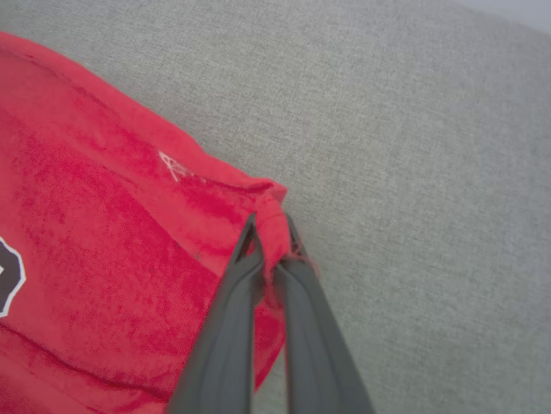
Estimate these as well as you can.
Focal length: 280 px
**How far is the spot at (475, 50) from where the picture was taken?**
22.4 cm

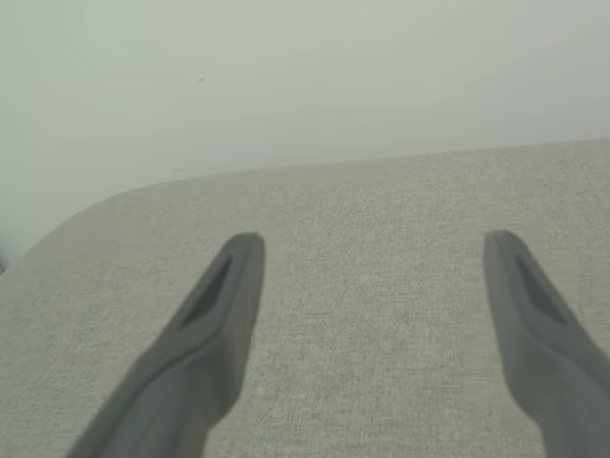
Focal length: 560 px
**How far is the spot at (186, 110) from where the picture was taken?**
70.5 cm

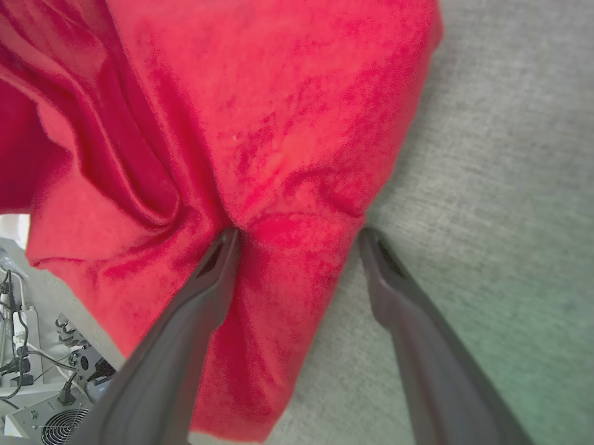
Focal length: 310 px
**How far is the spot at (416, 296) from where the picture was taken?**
7.4 cm

